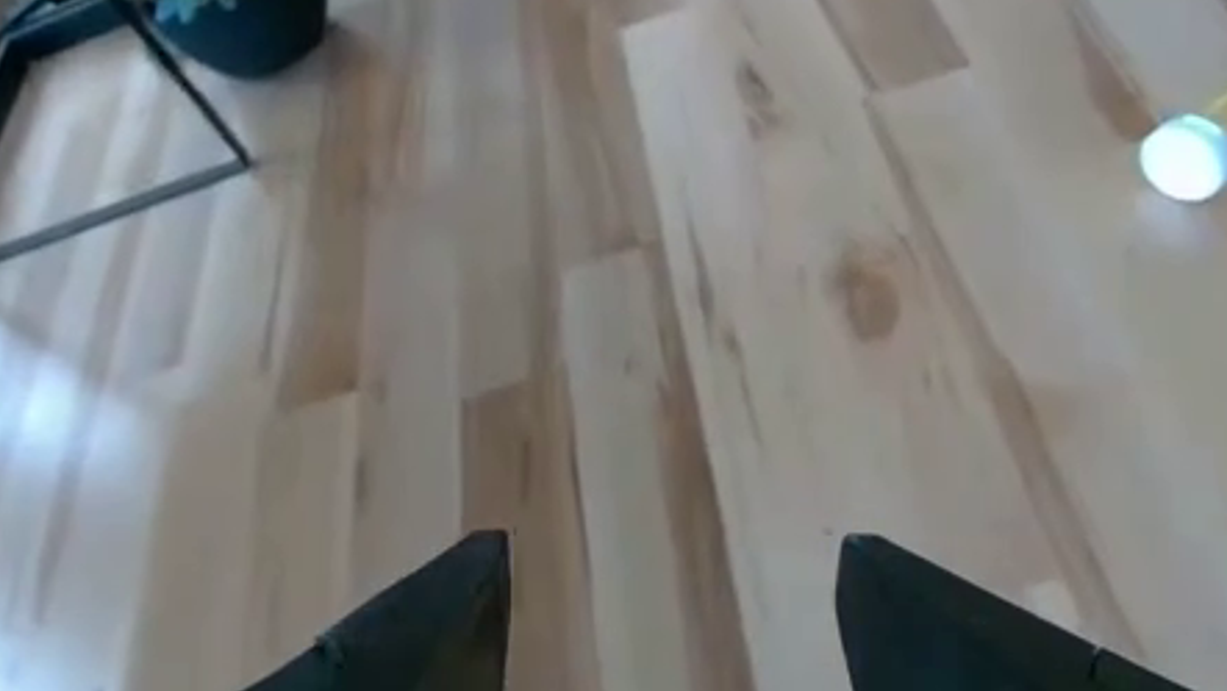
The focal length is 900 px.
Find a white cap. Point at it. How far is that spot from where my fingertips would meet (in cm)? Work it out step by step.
Where the fingertips would meet: pixel (692, 579), depth ≈ 11.0 cm
White cap: pixel (1192, 148), depth ≈ 27.9 cm
Forward = object depth − fingertip depth = 27.9 − 11.0 = 16.9 cm
Right of the fingertips ≈ 17.3 cm
Down from the fingertips ≈ -10.5 cm
Distance = √(forward² + right² + down²) = √(16.9² + 17.3² + (-10.5)²) = 26.4 cm
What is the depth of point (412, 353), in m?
0.364
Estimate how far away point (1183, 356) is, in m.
0.266
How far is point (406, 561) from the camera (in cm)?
31.1
